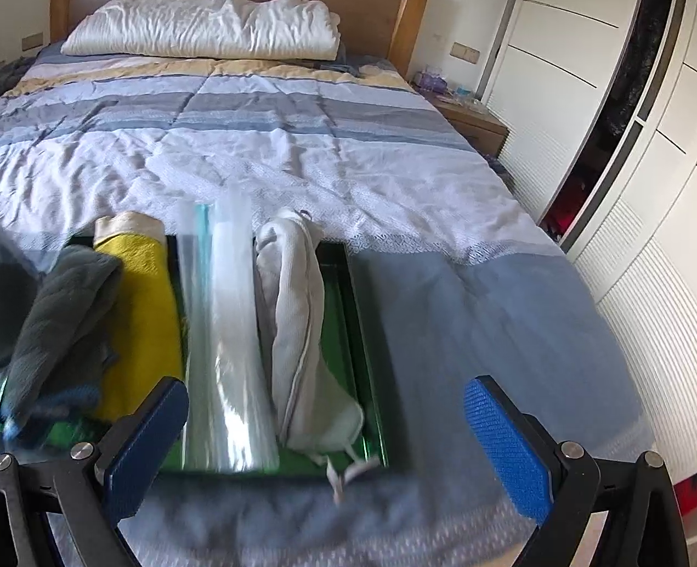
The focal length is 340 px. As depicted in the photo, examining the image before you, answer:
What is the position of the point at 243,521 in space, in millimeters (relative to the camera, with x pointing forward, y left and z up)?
(177, 67, -158)

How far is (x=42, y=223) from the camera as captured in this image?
0.965ft

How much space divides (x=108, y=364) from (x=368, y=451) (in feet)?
0.673

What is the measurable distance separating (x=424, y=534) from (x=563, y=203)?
1506mm

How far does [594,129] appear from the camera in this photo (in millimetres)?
970

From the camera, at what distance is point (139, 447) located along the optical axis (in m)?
0.066

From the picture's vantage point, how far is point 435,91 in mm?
1426

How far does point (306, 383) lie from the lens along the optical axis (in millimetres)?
225

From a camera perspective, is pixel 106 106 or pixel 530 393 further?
pixel 106 106

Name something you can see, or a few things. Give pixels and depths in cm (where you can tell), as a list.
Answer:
- tray [357,323]: 27.8 cm
- shiny clear plastic bag [227,345]
- yellow terry cloth [139,312]: 22.8 cm

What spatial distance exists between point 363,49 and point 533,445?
1.647 meters

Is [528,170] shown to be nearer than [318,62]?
No

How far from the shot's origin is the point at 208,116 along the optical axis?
1.899 feet

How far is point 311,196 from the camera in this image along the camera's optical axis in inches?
16.80

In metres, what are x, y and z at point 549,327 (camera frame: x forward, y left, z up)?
(0.359, -0.245, -0.054)

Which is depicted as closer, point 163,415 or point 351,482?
point 163,415

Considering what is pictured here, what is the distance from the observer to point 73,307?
178 millimetres

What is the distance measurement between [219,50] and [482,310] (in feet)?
3.574
